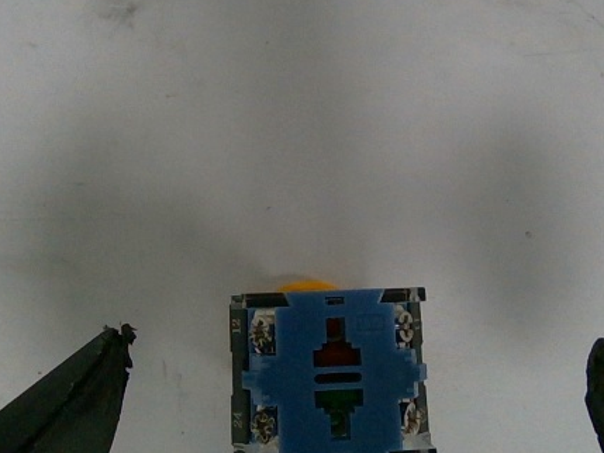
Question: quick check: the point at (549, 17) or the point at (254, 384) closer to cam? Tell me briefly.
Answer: Closer: the point at (254, 384)

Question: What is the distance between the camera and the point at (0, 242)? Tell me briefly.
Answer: Looks like 16.8 cm.

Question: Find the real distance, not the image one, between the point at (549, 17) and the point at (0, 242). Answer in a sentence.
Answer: It comes to 19.3 cm.

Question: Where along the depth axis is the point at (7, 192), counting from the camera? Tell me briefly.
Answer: 17.0 cm or so.

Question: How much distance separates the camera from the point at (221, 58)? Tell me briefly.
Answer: About 18.1 cm from the camera.

